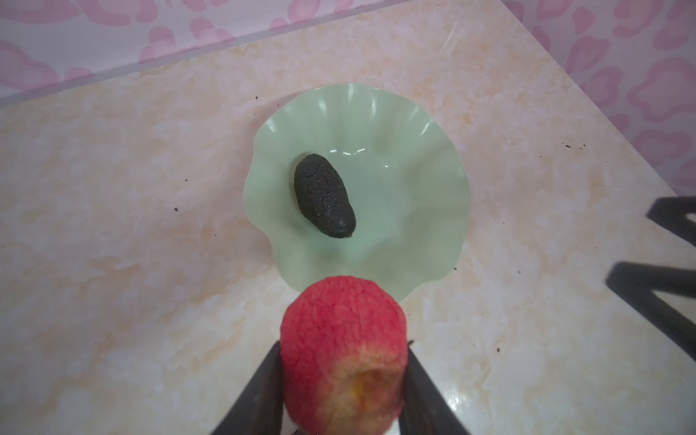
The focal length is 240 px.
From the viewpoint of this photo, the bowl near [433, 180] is 276 mm away.
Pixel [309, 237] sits 267 mm from the camera.
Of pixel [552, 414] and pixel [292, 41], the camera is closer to pixel [552, 414].
